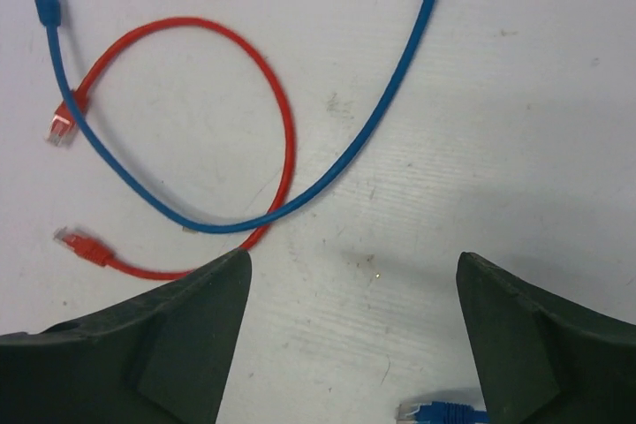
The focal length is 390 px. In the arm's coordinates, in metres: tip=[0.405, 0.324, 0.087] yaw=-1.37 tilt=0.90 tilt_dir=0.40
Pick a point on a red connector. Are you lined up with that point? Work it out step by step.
Red connector: at (62, 123)
Spot straight below the gripper: (388, 243)
Offset right in the picture ≈ -0.237 m
Offset up in the picture ≈ 0.084 m
Picture right, in the arm's axes = (cos(yaw), sin(yaw)) = (cos(-1.37), sin(-1.37)) = (0.199, -0.980)
Picture up, in the arm's axes = (-sin(yaw), cos(yaw)) = (0.980, 0.199)
Move = offset right × picture right + offset up × picture up = -0.237 × (0.199, -0.980) + 0.084 × (0.980, 0.199) = (0.035, 0.249) m
New position = tip + move = (0.405, 0.324) + (0.035, 0.249) = (0.440, 0.573) m
Length of the move = √(0.035² + 0.249²) = 0.251 m
Lined up (within 0.02 m)? 0.251 ≥ 0.02, so no
